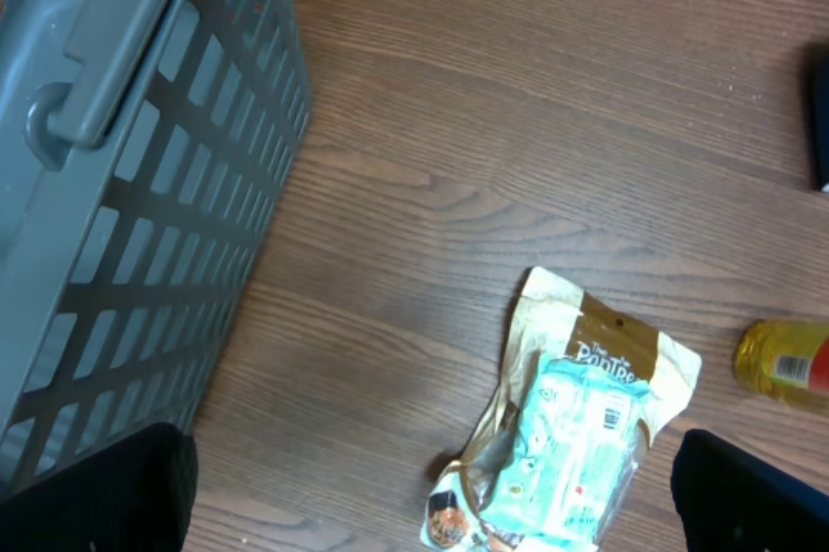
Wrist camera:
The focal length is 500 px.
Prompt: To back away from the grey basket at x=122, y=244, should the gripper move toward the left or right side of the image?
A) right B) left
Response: A

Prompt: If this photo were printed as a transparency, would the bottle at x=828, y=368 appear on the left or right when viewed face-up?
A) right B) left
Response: A

